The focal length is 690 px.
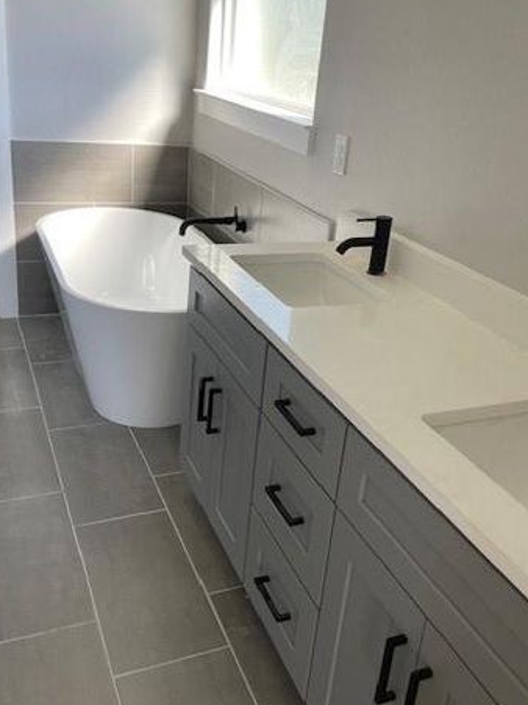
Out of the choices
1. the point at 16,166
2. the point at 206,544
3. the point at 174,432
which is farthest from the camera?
the point at 16,166

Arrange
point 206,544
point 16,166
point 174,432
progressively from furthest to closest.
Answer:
point 16,166 > point 174,432 > point 206,544

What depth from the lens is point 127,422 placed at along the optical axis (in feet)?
8.79

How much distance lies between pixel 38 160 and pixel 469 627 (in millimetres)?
3083

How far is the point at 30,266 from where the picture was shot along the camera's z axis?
11.6 ft

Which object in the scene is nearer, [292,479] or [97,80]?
[292,479]

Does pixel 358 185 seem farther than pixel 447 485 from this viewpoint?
Yes

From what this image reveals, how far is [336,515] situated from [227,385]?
60 centimetres

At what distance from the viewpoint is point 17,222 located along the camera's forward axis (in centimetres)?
344

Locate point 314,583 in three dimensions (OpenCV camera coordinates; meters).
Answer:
(0.10, 0.47, 1.41)

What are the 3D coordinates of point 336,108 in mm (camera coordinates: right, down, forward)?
(233, -783, 2195)

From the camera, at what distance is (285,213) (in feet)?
8.47

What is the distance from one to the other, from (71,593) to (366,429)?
1.13m

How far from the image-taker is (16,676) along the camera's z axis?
1.63 metres

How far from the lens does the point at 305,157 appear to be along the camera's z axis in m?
2.41

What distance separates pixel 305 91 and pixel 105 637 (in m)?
1.99

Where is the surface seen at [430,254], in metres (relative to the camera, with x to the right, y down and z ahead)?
(0.43, -0.26, 1.79)

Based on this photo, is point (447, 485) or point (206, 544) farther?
point (206, 544)

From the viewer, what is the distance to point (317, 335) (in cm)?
148

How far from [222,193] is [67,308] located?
99 centimetres

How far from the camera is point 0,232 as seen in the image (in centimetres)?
342

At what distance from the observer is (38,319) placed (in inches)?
142

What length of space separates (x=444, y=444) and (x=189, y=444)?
3.93ft
